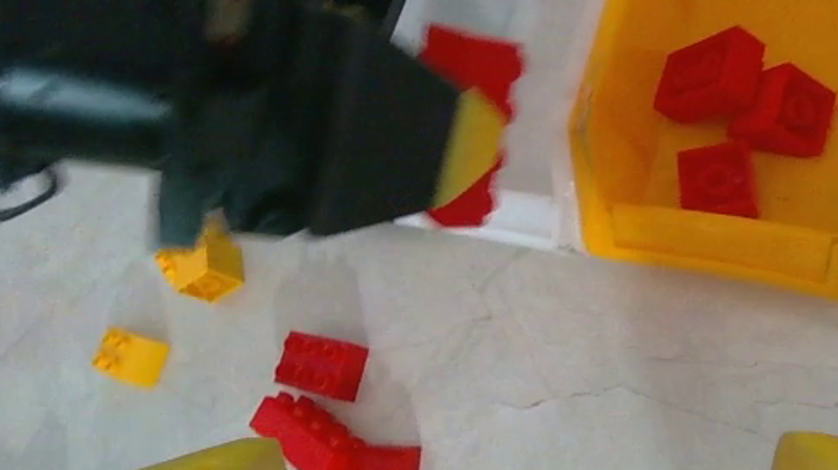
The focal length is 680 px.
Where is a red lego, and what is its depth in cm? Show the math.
Position in the image: (708, 81)
Opposite edges: (654, 104), (763, 57)
Size in the image = √((763 − 654)² + (104 − 57)²) = 119 px
True size ≈ 5.4 cm
Distance from the camera = focal length × true size / size in the image = 680 × 5.4 / 119 = 30.9 cm
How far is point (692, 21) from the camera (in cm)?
36.4
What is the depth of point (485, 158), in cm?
20.6
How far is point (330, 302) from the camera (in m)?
0.42
